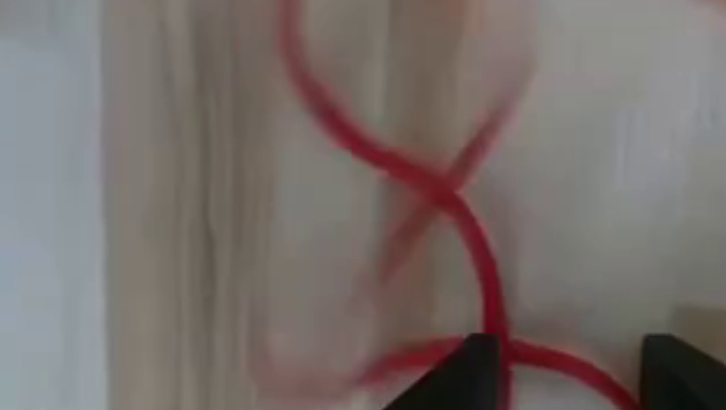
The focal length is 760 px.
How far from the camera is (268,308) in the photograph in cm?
11.6

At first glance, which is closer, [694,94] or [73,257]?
[694,94]

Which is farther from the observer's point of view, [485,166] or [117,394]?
[117,394]

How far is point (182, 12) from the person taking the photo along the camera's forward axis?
0.366ft

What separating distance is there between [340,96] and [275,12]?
0.014 meters

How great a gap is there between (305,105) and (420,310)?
33 millimetres

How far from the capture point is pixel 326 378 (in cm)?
11.5

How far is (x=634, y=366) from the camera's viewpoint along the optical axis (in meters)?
0.100

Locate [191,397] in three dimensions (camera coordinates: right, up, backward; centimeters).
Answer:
(-2.6, -3.0, -12.2)

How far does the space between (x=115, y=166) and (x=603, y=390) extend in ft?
0.256

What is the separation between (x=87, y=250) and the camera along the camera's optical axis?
0.403ft

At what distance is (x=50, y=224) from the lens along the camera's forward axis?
124mm

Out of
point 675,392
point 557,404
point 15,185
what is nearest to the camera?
point 675,392

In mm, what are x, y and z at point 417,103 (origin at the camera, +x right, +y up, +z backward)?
(8, 14, -103)

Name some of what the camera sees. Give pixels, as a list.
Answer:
- red rubber band (492,278)

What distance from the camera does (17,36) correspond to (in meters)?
0.120

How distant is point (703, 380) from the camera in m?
0.081

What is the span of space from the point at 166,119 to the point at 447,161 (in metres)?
0.041
